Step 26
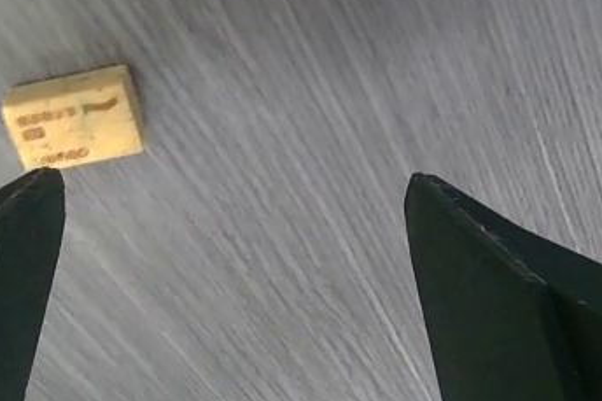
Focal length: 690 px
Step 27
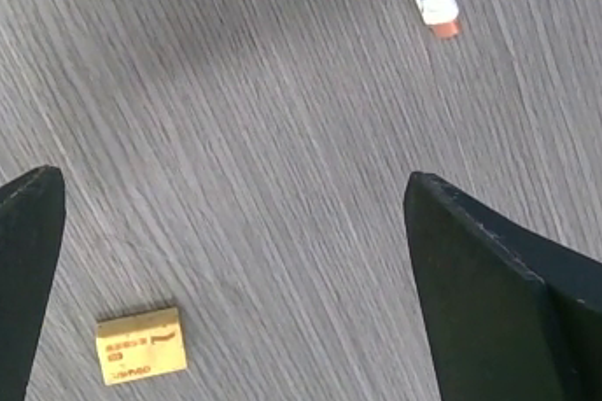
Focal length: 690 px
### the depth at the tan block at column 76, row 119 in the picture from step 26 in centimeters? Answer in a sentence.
The tan block at column 76, row 119 in the picture from step 26 sits 17.7 centimeters from the camera.

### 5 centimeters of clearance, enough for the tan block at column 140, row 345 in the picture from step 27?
yes

